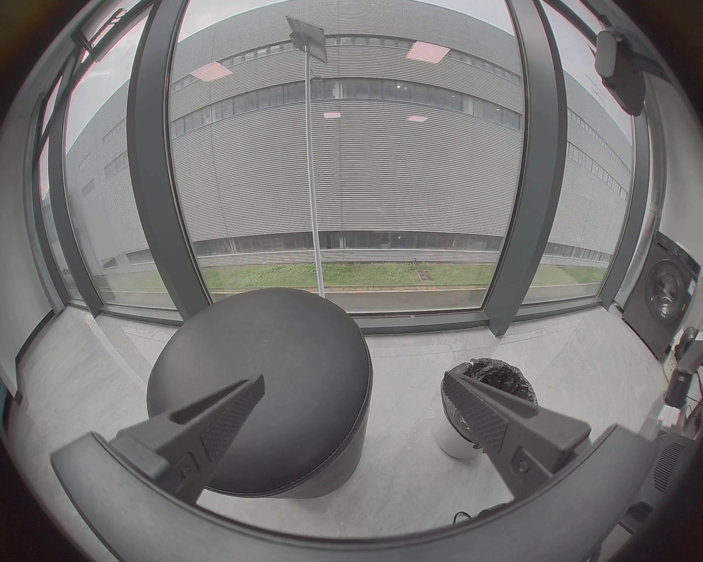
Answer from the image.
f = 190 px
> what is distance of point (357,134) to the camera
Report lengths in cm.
About 51.4 cm.
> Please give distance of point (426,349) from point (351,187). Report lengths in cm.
About 69.5 cm.
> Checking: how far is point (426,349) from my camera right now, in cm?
About 73.9 cm.
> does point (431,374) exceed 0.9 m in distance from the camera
No.
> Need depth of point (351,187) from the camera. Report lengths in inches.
About 23.7 in.
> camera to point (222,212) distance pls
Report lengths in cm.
About 61.4 cm.
